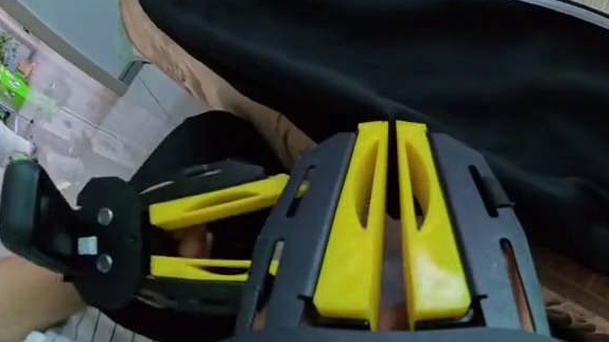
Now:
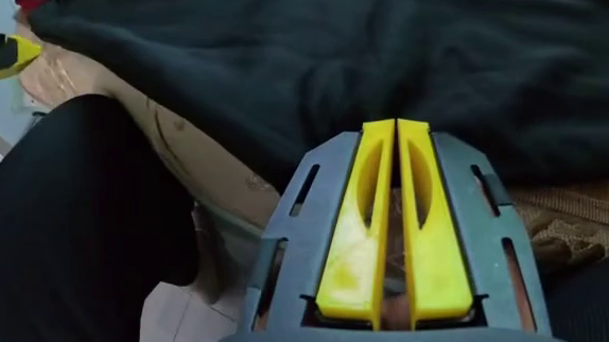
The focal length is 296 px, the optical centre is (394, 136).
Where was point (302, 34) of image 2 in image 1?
[412, 105]
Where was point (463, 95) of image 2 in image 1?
[527, 200]
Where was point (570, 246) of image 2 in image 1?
[572, 318]
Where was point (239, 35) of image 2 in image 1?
[357, 91]
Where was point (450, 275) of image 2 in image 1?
moved
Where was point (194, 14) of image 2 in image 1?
[315, 51]
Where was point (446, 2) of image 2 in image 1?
[542, 88]
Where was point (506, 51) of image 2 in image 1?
[579, 156]
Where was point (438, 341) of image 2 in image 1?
on the gripper
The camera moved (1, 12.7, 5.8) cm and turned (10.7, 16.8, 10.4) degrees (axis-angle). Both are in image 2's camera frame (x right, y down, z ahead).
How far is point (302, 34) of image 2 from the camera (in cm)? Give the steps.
Same point in image 1: (412, 105)
Lens distortion: too large to triangulate
Estimated depth ~ 26.1 cm
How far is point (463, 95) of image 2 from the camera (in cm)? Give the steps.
Same point in image 1: (527, 200)
Lens distortion: too large to triangulate
Estimated depth ~ 22.0 cm
